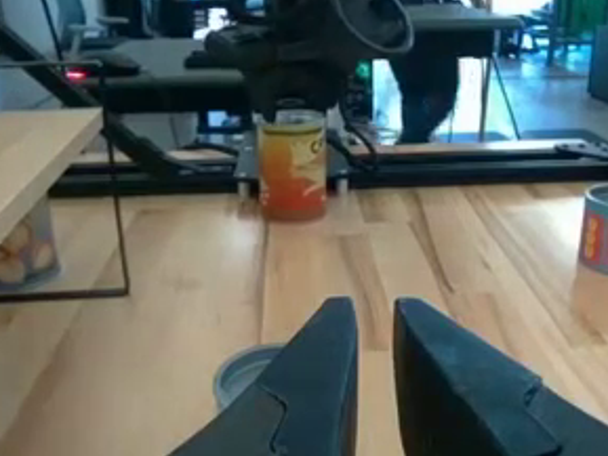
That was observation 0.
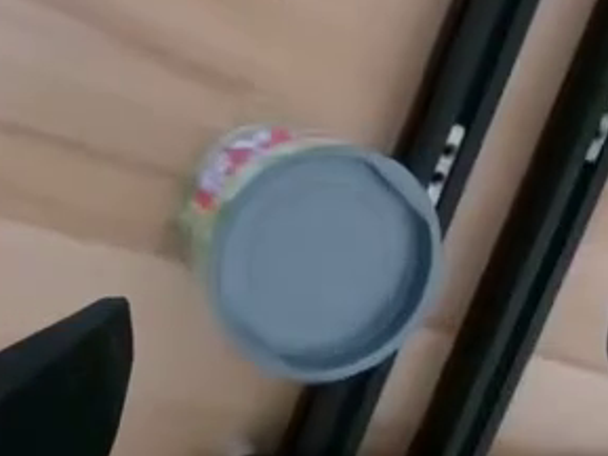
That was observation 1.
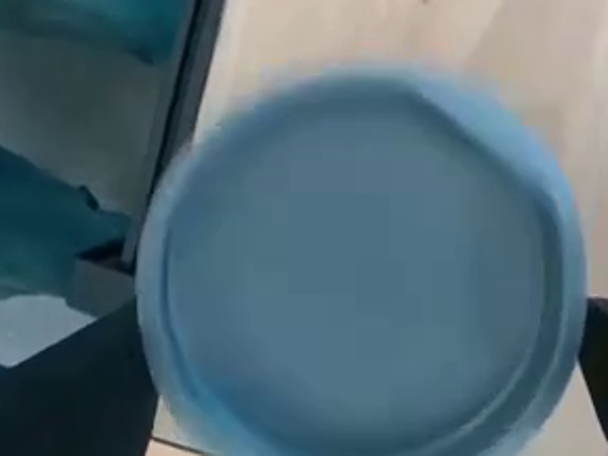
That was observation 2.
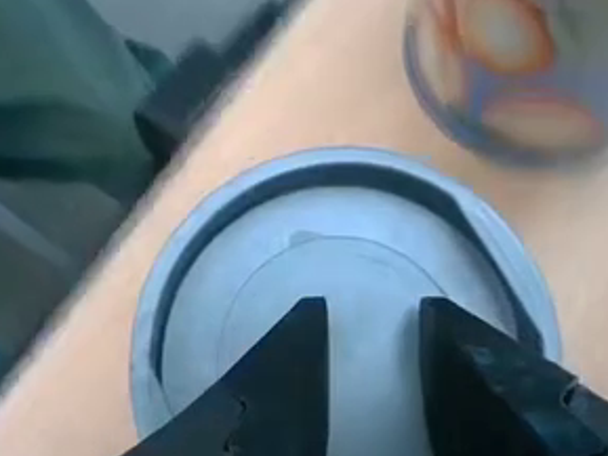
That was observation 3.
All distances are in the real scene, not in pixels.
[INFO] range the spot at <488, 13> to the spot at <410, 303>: 2 in.
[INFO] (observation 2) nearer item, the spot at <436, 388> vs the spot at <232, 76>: The spot at <436, 388>.
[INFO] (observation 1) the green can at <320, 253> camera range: 8 in.
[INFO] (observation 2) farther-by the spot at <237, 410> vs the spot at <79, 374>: 1 in.
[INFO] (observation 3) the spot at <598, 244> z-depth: 6 in.
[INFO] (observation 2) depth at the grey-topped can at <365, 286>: 4 in.
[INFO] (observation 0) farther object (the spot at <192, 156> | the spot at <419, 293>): The spot at <192, 156>.
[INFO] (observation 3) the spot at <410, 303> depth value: 4 in.
